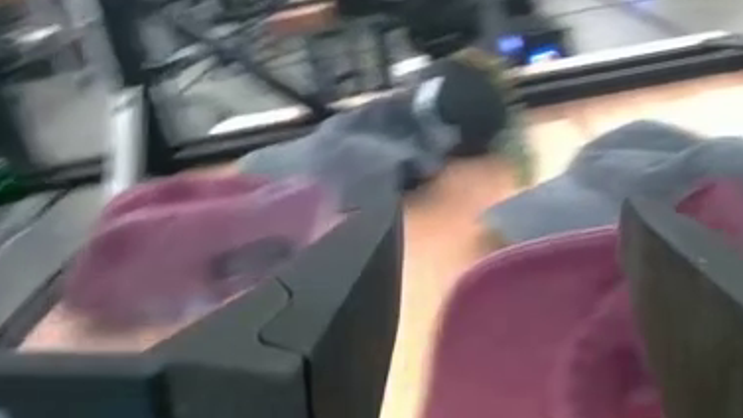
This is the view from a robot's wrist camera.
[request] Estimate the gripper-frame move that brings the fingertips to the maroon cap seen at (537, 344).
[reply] 3.1 centimeters to the right; 16.0 centimeters down; 16.9 centimeters forward
